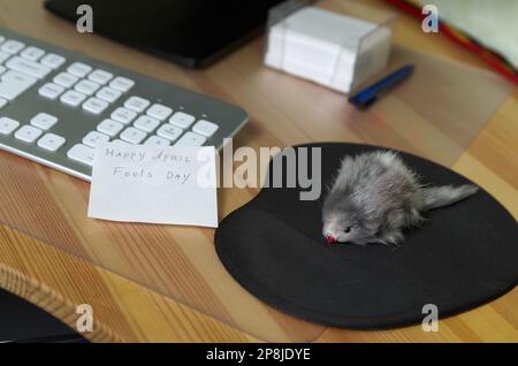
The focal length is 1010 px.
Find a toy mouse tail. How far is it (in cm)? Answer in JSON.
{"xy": [446, 195], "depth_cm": 75.6}
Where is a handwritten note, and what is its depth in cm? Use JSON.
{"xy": [154, 184], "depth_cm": 74.5}
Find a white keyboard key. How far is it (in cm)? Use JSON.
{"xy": [28, 67], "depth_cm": 84.4}
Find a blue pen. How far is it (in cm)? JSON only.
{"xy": [379, 88], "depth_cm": 91.7}
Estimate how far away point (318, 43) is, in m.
0.91
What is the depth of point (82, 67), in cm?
84.9
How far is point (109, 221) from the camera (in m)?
0.73
